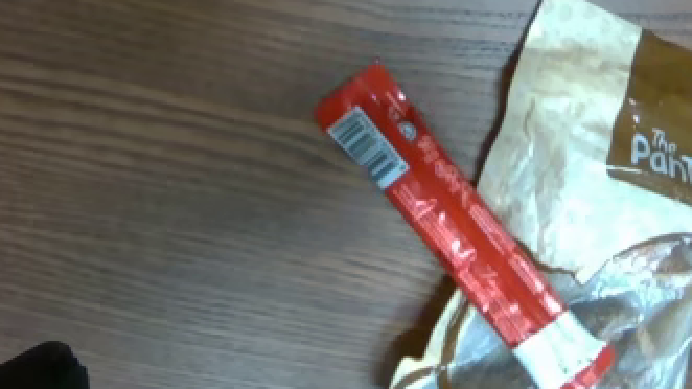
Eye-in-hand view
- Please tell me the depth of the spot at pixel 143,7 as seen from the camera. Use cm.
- 25.9 centimeters
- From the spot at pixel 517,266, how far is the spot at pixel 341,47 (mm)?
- 110 millimeters
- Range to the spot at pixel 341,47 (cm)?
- 26.2 centimeters
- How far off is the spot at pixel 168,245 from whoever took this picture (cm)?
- 28.8 centimeters
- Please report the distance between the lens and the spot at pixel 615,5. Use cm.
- 25.4 centimeters
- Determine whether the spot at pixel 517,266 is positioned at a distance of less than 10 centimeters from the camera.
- No
